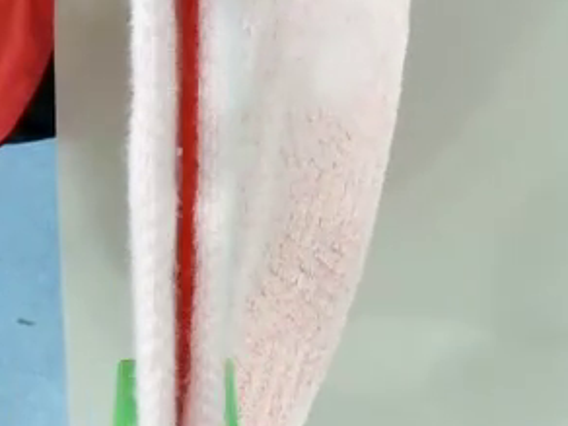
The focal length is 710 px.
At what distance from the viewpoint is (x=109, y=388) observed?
2.014 feet

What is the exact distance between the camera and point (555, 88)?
0.467 m

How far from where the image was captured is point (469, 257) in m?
0.506

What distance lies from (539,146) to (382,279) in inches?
5.98

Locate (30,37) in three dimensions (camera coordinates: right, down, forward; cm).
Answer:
(-21.5, -15.2, 56.6)

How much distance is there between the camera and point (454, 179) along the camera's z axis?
499mm

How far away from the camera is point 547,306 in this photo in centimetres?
49.7

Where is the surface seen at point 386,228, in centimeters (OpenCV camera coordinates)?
(7.6, 1.1, 51.9)

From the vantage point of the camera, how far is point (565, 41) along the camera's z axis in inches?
18.01

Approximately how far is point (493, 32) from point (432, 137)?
0.283ft

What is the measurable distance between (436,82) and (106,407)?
1.326ft

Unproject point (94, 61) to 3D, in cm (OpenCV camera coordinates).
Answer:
(-15.4, -12.5, 55.5)

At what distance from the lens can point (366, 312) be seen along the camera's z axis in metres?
0.535

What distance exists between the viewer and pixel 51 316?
1.691m

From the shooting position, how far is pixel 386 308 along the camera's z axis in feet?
1.741
